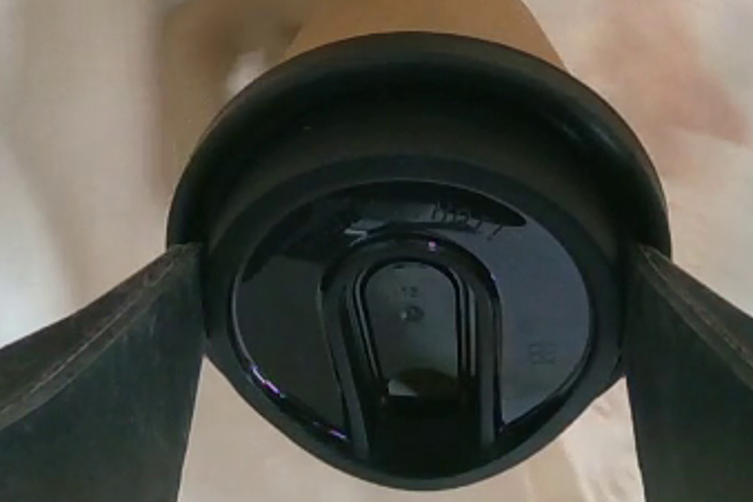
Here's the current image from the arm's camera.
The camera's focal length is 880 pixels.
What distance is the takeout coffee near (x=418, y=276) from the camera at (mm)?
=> ~139 millimeters.
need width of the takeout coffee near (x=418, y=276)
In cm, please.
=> ~7.8 centimeters.
